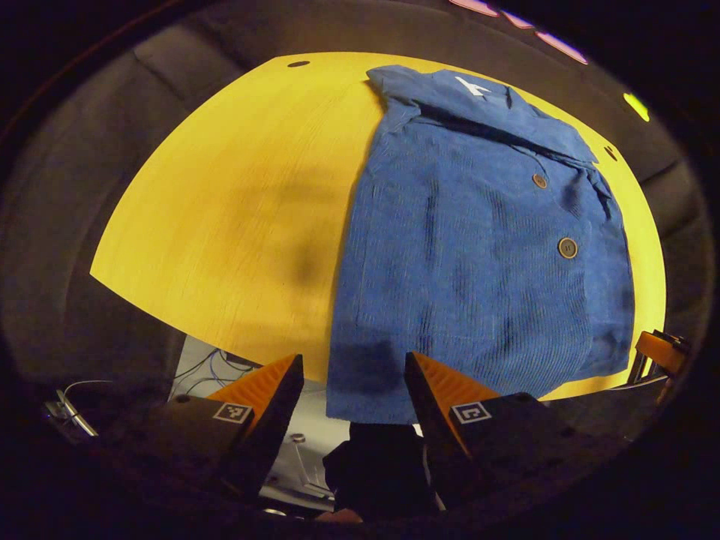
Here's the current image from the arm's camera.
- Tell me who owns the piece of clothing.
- Can't tell from the photo.
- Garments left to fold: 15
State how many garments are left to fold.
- There are 15 garments left to fold.
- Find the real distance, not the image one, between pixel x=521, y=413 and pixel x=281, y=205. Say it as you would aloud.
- Two hundred fifty-seven millimetres.
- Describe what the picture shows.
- A blue garment with round buttons lies on a yellow table, with two orange and black gripper jaws in the foreground.
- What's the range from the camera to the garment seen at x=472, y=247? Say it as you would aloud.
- One hundred ninety-four millimetres.
